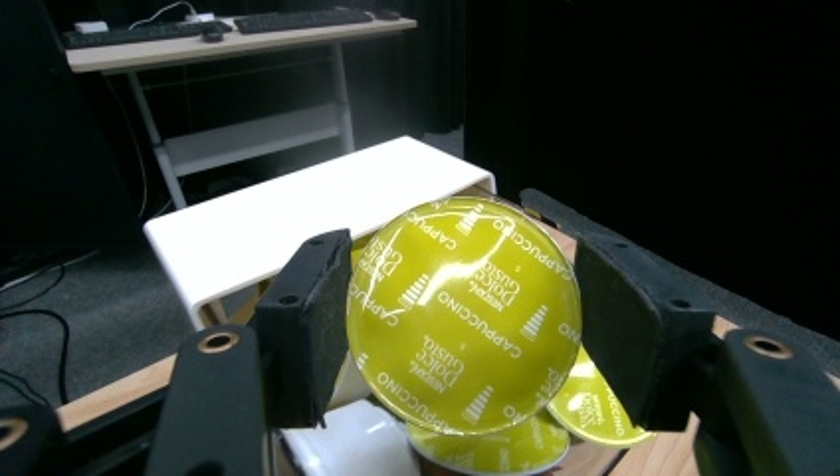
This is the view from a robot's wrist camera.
Measured across, the round yellow foil-lidded coffee capsule @ <464, 296> comes to 4.8 cm.
